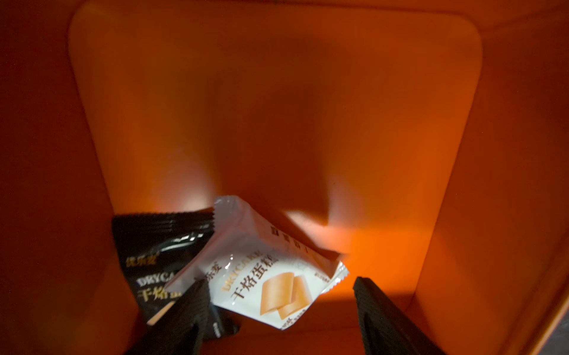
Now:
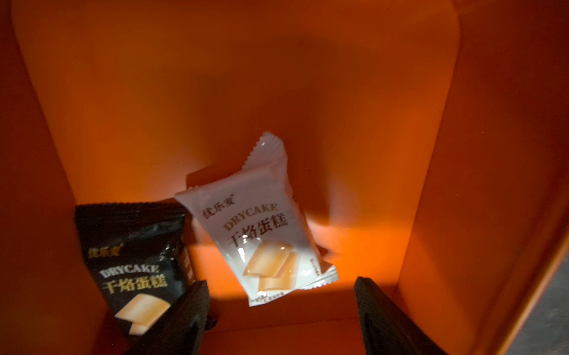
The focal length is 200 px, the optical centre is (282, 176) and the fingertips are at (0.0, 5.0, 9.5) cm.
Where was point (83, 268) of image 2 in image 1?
[120, 276]
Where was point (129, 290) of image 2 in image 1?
[162, 298]
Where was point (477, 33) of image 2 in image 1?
[501, 55]
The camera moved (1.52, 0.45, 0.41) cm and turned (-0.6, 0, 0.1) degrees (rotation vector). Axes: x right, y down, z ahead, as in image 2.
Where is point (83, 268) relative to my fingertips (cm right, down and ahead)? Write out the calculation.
Same point in image 1: (120, 276)
Lens distortion: small
With the camera's turn undone = (120, 276) rotated by (0.6, 0, -0.1) degrees = (121, 274)
Disparity in x = 121 − 83 = 38 px
Pixels from centre = 121 − 282 = -161 px
Depth = (focal length × move right − pixels from centre × move ahead) ÷ disparity = (200 × 1.52 − (-161) × 0.41) ÷ 38 = (304 − (-66.01)) ÷ 38 = 370.01 ÷ 38 = 9.7 cm
Right of the camera ≈ -9.7 cm
Down from the camera ≈ 4.2 cm
From the fingertips = (right, down, depth) − fingertips = (-9.7, 4.2, 9.7) − (0.0, 5.0, 9.5) = (-9.7, -0.8, 0.2) cm
Between the fingers? no
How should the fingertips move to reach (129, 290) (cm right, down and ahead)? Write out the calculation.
Same point in image 1: (162, 298)
Lens distortion: small
With the camera's turn undone = (162, 298) rotated by (0.6, 0, -0.1) degrees = (163, 295)
Disparity in x = 163 − 129 = 34 px
Pixels from centre = 163 − 282 = -119 px
Depth = (focal length × move right − pixels from centre × move ahead) ÷ disparity = (200 × 1.52 − (-119) × 0.41) ÷ 34 = (304 − (-48.79)) ÷ 34 = 352.79 ÷ 34 = 10.4 cm
Right of the camera ≈ -8.0 cm
Down from the camera ≈ 5.6 cm
From the fingertips = (right, down, depth) − fingertips = (-8.0, 5.6, 10.4) − (0.0, 5.0, 9.5) = (-8.0, 0.6, 0.9) cm
Between the fingers? no
